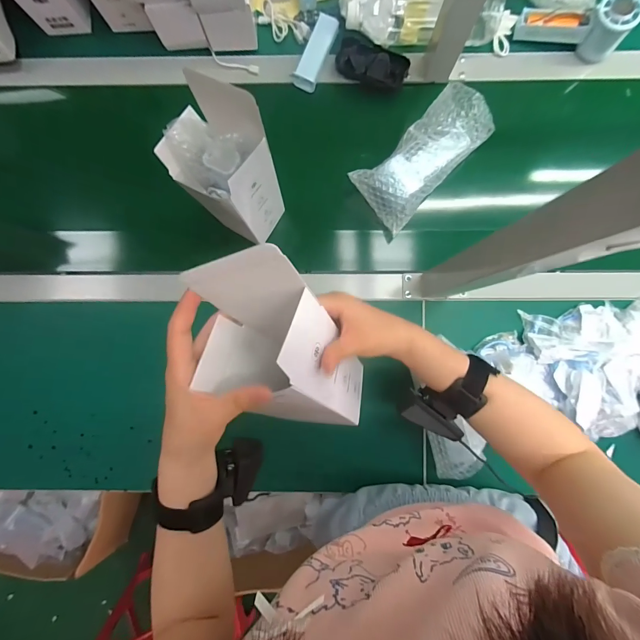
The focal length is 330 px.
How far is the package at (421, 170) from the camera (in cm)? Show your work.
Opposite edges: (370, 207), (487, 103)
Actual span ≈ 22.7 cm
Span in pixels = √((487 - 370)² + (207 - 103)²) = 157 px
Depth = focal length · actual span / span in pixels = 330 · 22.7 / 157 = 47.7 cm
